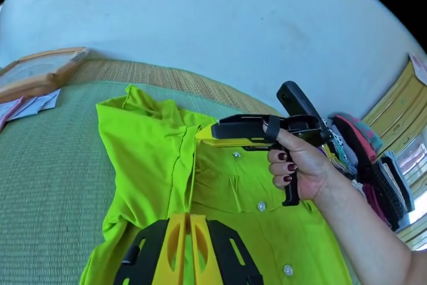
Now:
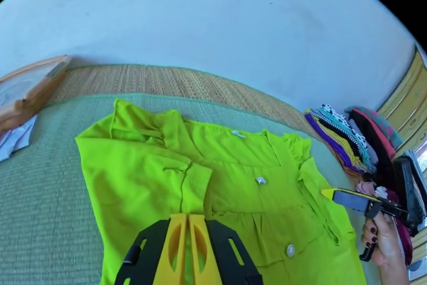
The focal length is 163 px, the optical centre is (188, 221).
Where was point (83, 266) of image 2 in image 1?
[94, 182]
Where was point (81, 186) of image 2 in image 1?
[99, 136]
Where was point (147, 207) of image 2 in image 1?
[148, 149]
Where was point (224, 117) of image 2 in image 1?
[210, 108]
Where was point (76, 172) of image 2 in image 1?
[95, 128]
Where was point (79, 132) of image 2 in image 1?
[98, 102]
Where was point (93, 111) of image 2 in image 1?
[108, 92]
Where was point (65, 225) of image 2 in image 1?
[84, 157]
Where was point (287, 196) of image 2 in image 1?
[256, 165]
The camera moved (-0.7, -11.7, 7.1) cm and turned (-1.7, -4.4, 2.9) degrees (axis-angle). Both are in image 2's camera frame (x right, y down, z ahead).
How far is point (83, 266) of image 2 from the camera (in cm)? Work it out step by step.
Match in image 1: (94, 182)
Lens distortion: too large to triangulate
Depth ≈ 17.1 cm
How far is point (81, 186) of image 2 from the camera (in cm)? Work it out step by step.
Match in image 1: (99, 136)
Lens distortion: too large to triangulate
Depth ≈ 20.9 cm
